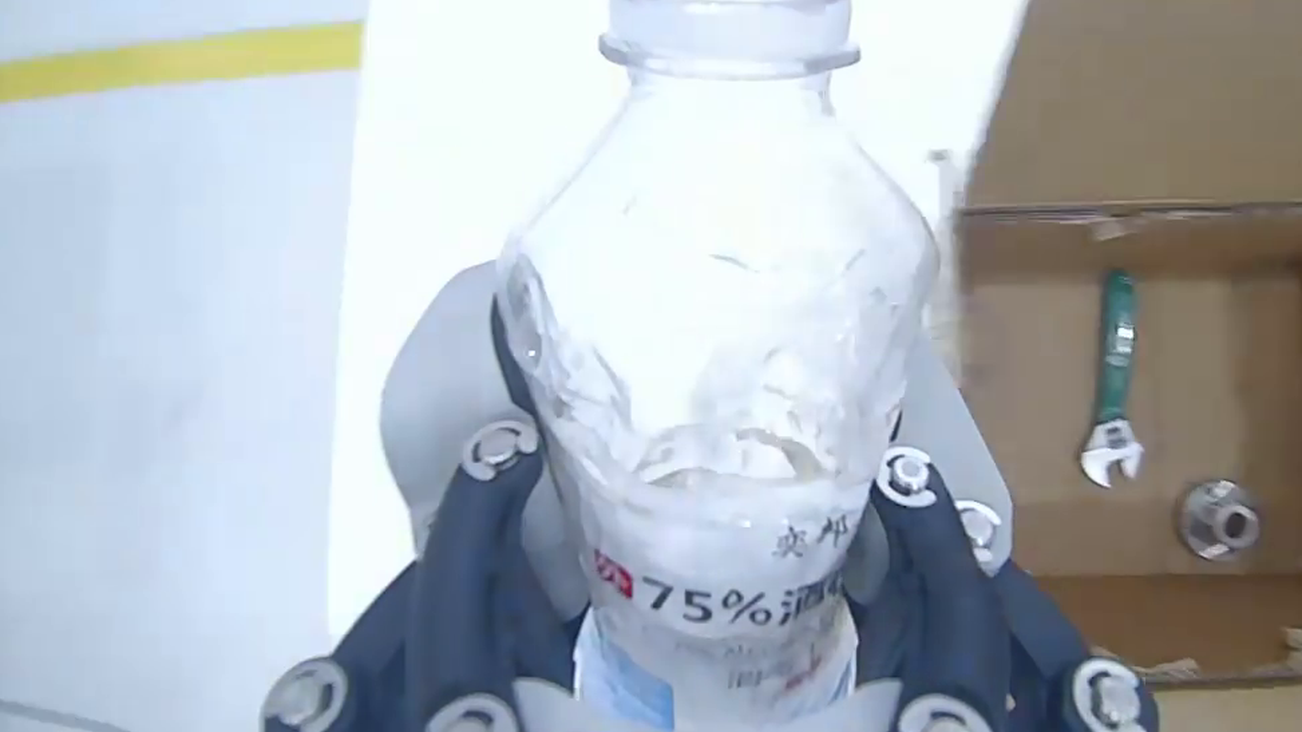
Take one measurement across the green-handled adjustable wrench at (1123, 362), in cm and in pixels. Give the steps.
Actual span: about 14.7 cm
Endpoints: (1107, 486), (1133, 285)
Span in pixels = sqrt((1133 - 1107)^2 + (486 - 285)^2) = 203 px
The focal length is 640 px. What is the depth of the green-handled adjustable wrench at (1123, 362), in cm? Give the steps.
Depth = focal length * actual span / span in pixels = 640 * 14.7 / 203 = 46.3 cm
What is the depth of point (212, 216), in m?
1.173
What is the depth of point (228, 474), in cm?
111.9
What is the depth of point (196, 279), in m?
1.164
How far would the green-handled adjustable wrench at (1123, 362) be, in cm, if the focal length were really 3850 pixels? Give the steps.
Depth = focal length * actual span / span in pixels = 3850 * 14.7 / 203 = 278.8 cm
